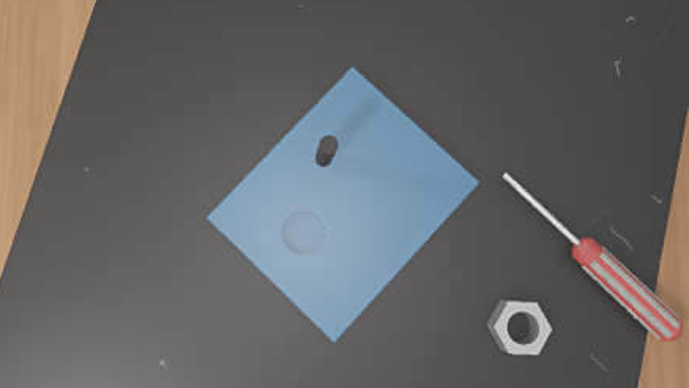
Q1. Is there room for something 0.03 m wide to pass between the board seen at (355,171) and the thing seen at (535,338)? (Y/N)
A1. Y

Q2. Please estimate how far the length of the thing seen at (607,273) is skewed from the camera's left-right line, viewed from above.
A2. around 44 deg

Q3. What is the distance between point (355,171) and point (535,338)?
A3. around 0.13 m

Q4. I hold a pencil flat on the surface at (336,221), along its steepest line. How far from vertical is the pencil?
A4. around 90 deg

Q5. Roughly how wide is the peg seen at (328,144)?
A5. around 0.01 m

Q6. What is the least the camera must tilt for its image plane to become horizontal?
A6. around 7 deg

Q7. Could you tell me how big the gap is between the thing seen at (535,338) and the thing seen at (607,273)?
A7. around 0.03 m

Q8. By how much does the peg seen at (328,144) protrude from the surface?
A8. around 0.05 m

